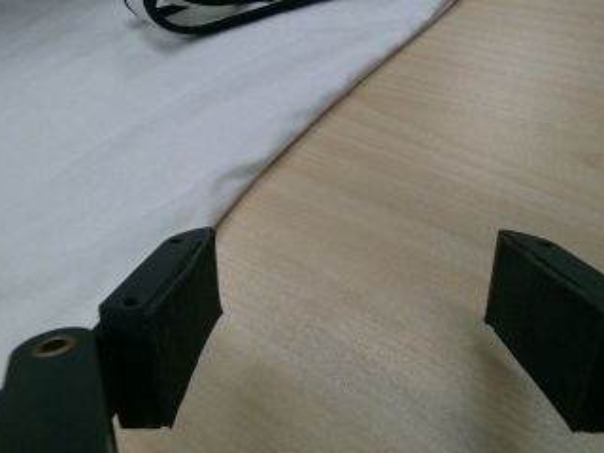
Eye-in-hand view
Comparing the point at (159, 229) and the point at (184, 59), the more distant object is the point at (184, 59).
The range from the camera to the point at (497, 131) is 6.1 inches.
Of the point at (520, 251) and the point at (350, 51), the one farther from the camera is the point at (350, 51).
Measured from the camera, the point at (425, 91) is 6.9 inches away.
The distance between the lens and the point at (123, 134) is 7.2 inches.
